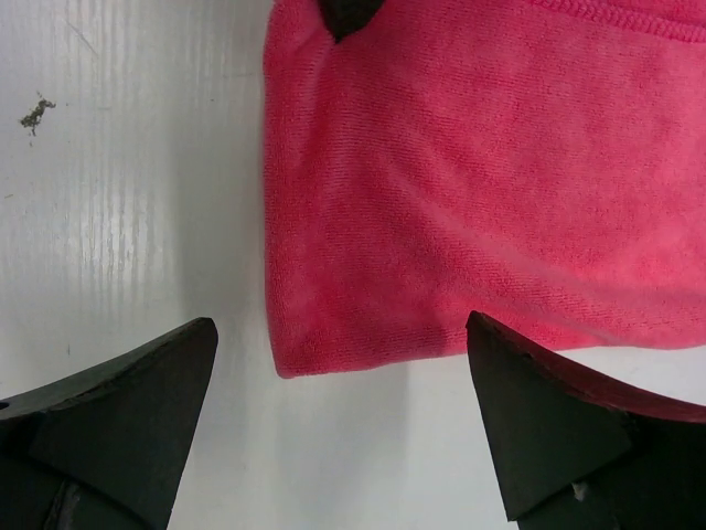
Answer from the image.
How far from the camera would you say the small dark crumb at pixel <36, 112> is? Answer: From the lens, the small dark crumb at pixel <36, 112> is about 5.6 inches away.
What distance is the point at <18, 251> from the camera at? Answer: The point at <18, 251> is at a depth of 5.9 inches.
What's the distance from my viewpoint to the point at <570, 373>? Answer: The point at <570, 373> is at a depth of 3.6 inches.
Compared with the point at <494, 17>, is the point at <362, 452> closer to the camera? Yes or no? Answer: No.
